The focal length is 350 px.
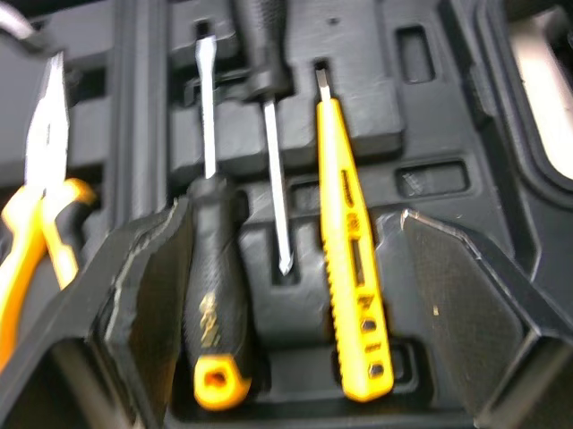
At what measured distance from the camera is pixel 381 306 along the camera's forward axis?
5.04 inches

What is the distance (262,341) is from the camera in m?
0.14

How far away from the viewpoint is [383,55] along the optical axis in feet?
0.49

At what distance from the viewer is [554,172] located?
0.12 m

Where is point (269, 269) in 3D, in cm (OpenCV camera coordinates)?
(-0.7, 2.2, 13.7)

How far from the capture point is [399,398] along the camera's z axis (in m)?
0.12

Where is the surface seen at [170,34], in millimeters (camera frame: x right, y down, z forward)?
(-56, -86, 168)

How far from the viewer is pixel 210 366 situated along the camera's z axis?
0.406 ft

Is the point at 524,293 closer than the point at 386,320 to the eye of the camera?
Yes

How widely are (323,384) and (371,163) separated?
3.58 inches

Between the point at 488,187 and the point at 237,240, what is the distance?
0.339 feet

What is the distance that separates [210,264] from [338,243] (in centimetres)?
4.9

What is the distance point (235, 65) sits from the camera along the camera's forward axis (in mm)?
172

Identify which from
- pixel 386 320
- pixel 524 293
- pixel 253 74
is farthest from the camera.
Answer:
pixel 253 74

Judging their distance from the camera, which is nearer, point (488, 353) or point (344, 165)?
point (488, 353)

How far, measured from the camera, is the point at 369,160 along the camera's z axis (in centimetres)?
15.1

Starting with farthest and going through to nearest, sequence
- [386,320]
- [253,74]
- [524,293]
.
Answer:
[253,74]
[386,320]
[524,293]

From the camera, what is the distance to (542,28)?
15.4cm

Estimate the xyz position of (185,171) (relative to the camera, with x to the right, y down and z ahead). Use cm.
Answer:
(-4.4, -1.8, 15.1)

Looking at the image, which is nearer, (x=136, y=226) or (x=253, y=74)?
(x=136, y=226)

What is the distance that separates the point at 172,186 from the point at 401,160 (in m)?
0.10

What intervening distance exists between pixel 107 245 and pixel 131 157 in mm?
92

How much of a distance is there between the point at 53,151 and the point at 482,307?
177 mm
